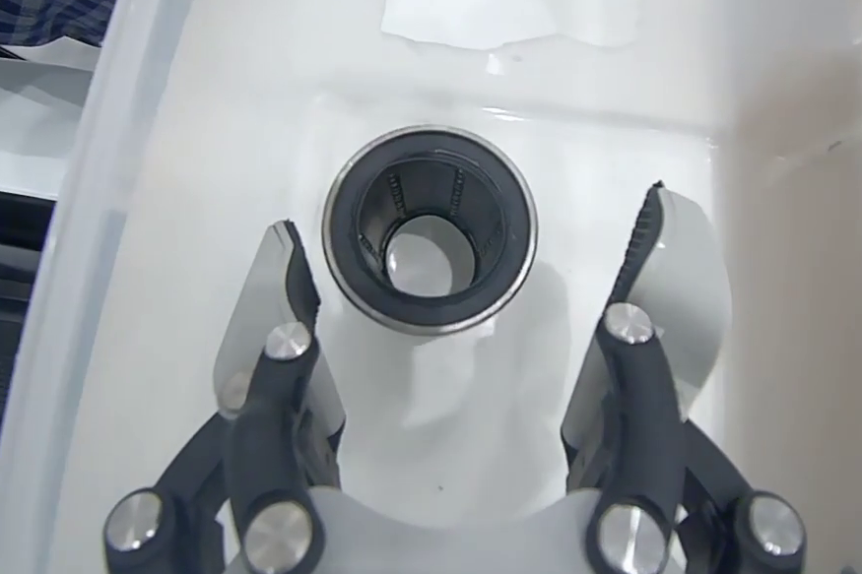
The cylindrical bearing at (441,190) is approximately 5 centimetres in width.
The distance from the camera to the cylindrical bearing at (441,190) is 14 centimetres.
